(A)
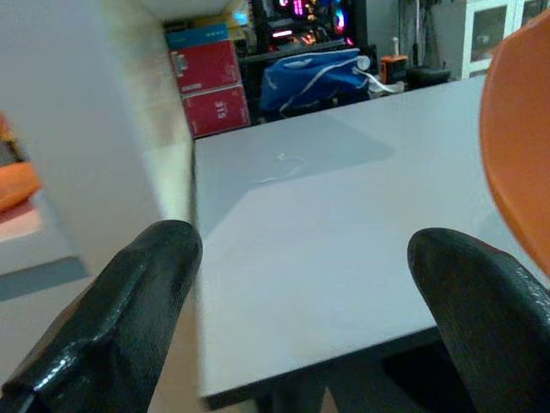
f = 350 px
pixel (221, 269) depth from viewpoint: 33.7 cm
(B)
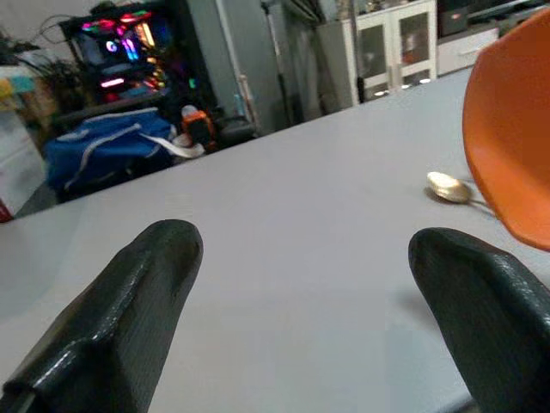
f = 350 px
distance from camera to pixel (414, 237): 10.1 cm
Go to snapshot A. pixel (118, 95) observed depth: 27.8 cm
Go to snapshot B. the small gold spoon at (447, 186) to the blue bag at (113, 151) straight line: 72.1 cm
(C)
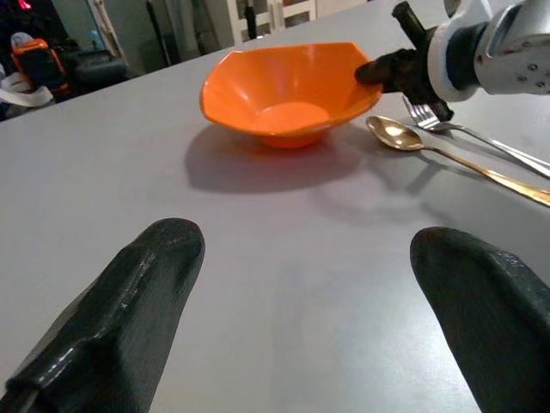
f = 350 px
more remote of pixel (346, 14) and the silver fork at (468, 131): pixel (346, 14)
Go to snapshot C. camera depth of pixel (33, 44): 64.9 cm
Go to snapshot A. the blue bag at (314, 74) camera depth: 91.7 cm
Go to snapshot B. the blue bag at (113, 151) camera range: 81.3 cm
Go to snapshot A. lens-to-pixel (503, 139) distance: 19.5 cm
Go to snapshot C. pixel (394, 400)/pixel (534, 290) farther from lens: pixel (394, 400)
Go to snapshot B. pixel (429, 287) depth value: 9.5 cm
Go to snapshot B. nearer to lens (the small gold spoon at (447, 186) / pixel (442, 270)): pixel (442, 270)
